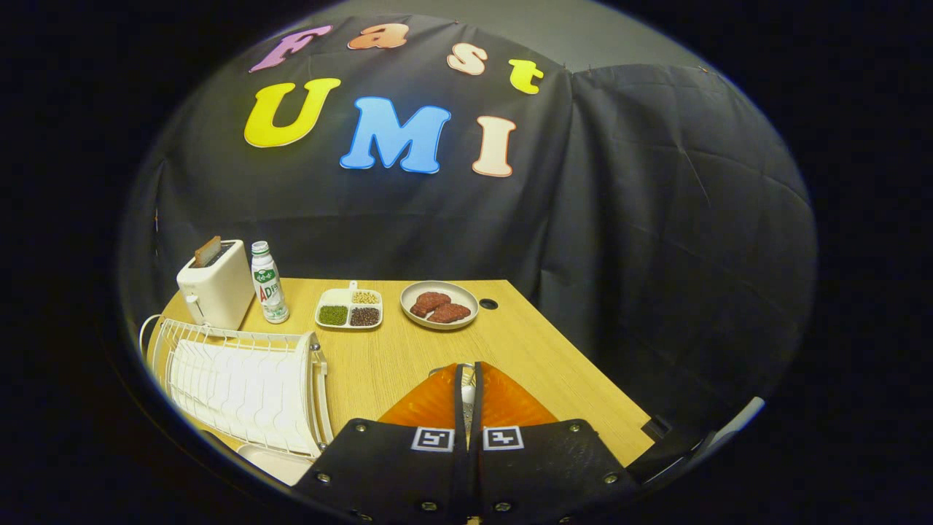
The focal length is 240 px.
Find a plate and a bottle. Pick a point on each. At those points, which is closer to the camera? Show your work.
Plate: at (461, 297), depth ≈ 64.3 cm
Bottle: at (280, 312), depth ≈ 37.7 cm
Depths: 37.7 < 64.3
Closer: bottle
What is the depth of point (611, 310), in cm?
81.1
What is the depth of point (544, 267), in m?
1.06
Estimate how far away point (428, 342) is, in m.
0.47
